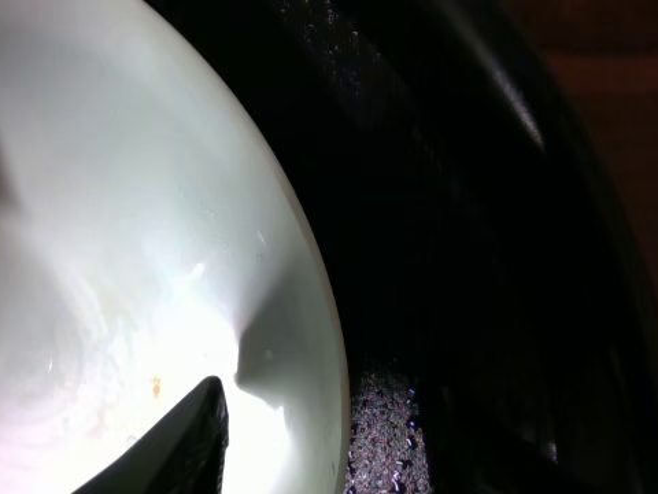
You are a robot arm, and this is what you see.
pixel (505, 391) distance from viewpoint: 9.6 cm
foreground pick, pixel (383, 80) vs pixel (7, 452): pixel (383, 80)
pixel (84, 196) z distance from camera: 10.2 cm
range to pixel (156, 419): 11.0 cm
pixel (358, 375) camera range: 10.1 cm
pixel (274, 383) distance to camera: 10.0 cm
